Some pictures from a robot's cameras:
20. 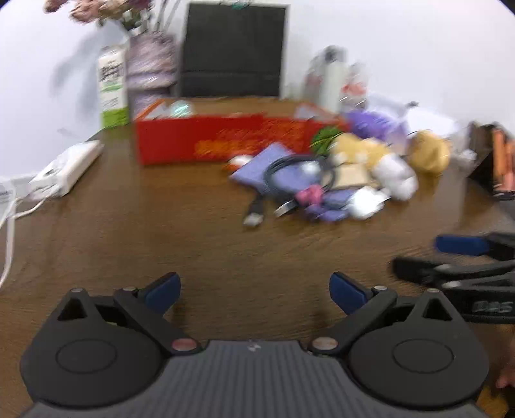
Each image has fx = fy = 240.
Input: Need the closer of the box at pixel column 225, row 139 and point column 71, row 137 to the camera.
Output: Should be the box at pixel column 225, row 139.
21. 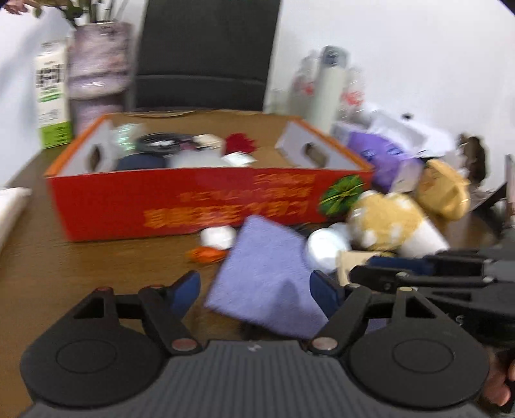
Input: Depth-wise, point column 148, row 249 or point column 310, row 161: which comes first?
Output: Going with point column 148, row 249.
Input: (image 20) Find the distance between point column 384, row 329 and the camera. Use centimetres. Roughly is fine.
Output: It's roughly 6 cm from the lens.
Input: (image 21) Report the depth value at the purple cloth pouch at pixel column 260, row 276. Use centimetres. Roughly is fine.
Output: Looks like 17 cm.
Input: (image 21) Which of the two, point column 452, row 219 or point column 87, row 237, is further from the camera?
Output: I think point column 452, row 219.
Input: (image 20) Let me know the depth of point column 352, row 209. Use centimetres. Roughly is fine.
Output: Somewhere near 24 cm.
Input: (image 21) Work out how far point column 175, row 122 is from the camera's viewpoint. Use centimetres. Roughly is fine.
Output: The camera is 35 cm from point column 175, row 122.
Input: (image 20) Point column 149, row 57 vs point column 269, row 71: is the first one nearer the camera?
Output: Yes
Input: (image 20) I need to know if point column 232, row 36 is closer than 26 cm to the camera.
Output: No
